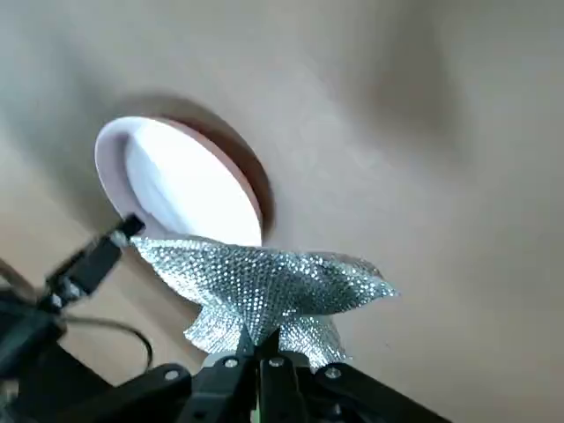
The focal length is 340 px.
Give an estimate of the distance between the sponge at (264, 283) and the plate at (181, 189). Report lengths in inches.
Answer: I get 8.5 in.
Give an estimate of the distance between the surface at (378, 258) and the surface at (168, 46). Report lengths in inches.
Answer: I get 8.4 in.
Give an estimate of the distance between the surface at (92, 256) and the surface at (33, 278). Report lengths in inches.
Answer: I get 19.7 in.
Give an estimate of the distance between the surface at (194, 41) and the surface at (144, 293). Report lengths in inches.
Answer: I get 15.5 in.
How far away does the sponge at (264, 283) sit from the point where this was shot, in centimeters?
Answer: 12.4 cm.
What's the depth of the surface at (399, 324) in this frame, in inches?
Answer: Roughly 12.0 in from the viewpoint.
